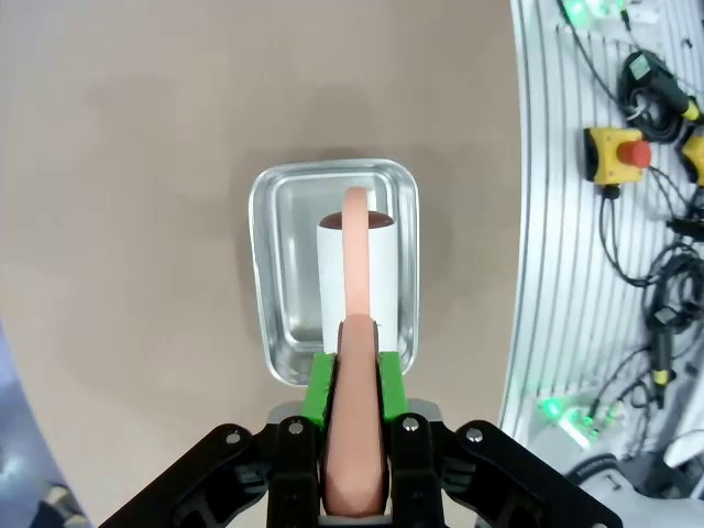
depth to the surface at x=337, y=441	4.2 in
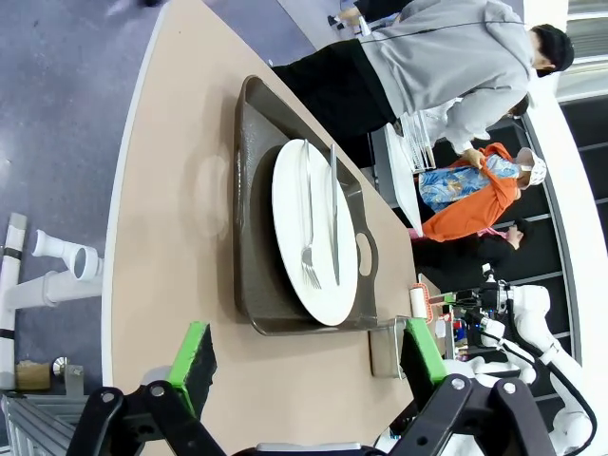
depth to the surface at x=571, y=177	143.8 in
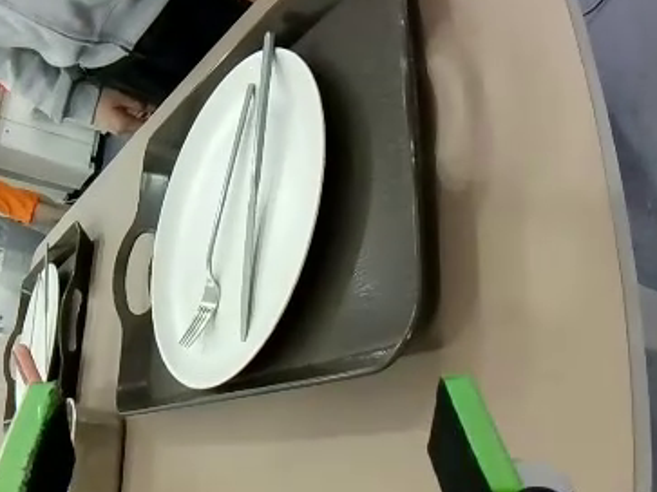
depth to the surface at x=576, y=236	10.3 in
